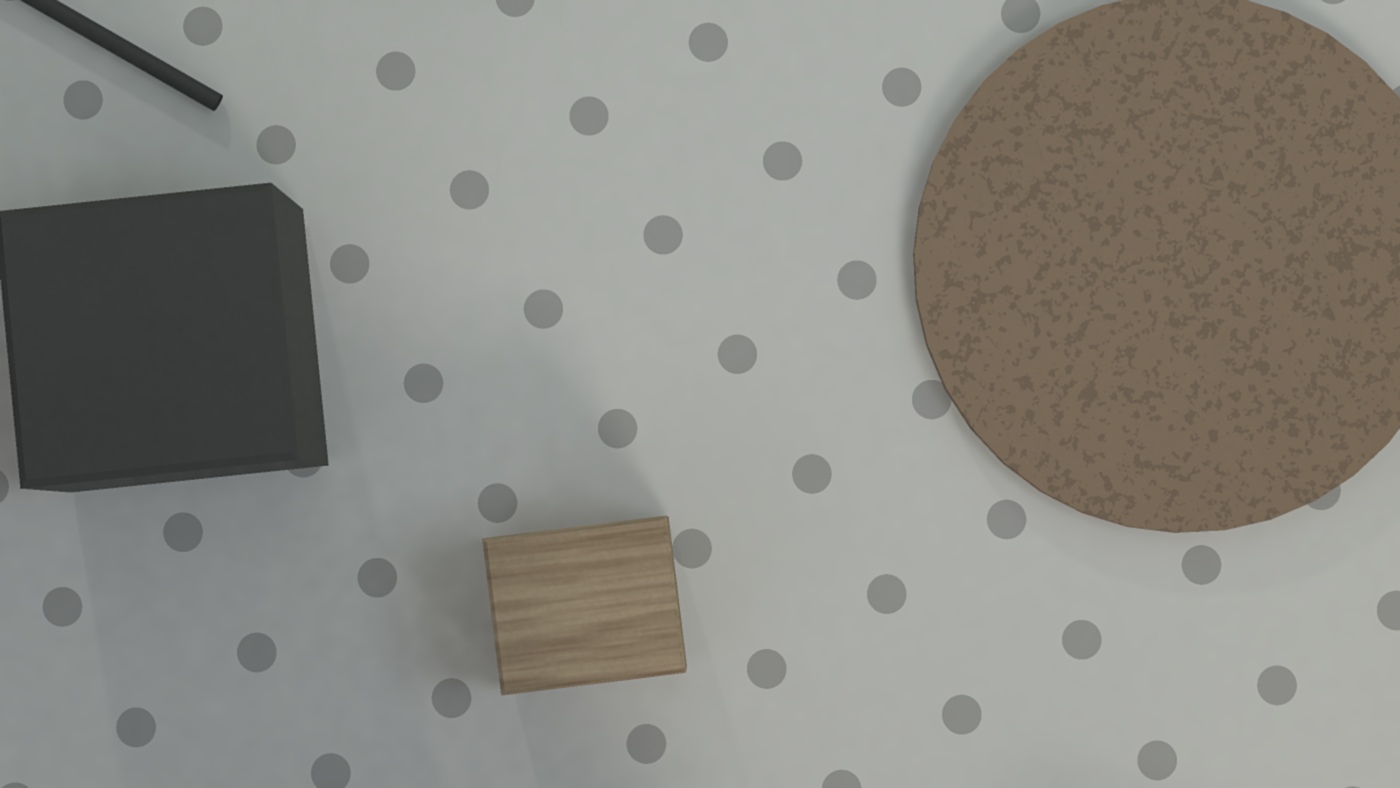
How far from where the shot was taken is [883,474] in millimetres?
528

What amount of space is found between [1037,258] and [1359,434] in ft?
0.192

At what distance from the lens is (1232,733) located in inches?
20.71

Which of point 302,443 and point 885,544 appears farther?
point 885,544

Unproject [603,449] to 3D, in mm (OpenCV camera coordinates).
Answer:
(-16, 9, 528)

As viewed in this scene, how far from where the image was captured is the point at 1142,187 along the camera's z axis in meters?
0.526

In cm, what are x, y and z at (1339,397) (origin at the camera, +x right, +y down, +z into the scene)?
(10.2, 0.1, 52.5)

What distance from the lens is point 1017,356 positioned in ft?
1.722

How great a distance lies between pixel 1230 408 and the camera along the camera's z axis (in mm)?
524

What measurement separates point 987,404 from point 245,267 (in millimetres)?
121

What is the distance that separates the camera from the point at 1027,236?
1.725ft

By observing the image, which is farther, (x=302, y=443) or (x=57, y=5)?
(x=57, y=5)

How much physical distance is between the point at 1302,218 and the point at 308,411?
16.1cm

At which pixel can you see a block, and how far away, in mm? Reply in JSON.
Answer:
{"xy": [584, 605], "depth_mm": 497}

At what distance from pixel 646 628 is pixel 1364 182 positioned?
13.7 centimetres

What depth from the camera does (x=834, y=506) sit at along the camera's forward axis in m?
0.528

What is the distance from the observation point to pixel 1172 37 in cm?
52.7
